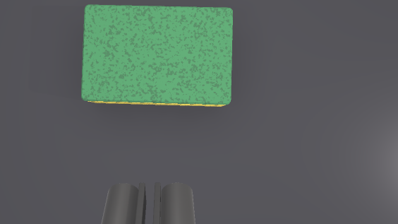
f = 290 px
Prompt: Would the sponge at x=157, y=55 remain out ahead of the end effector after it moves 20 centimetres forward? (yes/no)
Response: No.

